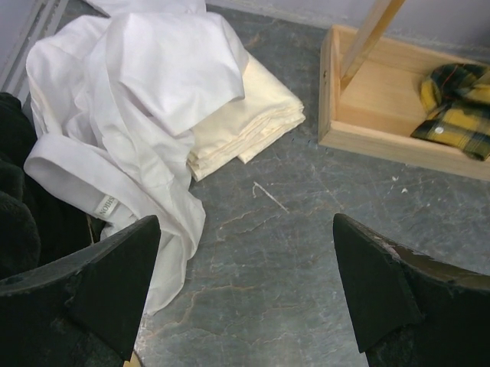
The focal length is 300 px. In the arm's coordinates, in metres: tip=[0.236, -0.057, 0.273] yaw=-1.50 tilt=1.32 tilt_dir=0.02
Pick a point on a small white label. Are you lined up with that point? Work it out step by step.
Small white label: pixel (109, 202)
Where the gripper would land, going straight down: (207, 282)
Gap right in the picture ≈ -0.109 m
Gap up in the picture ≈ 0.065 m
Picture right, in the arm's axes = (cos(yaw), sin(yaw)) = (cos(-1.50), sin(-1.50)) = (0.071, -0.997)
Picture up, in the arm's axes = (-sin(yaw), cos(yaw)) = (0.997, 0.071)
Move = gap right · picture right + gap up · picture up = -0.109 · (0.071, -0.997) + 0.065 · (0.997, 0.071) = (0.057, 0.113) m
New position = tip + move = (0.236, -0.057) + (0.057, 0.113) = (0.293, 0.056) m
Length of the move = √(0.057² + 0.113²) = 0.127 m
Lined up (within 0.02 m)? 0.127 ≥ 0.02, so no
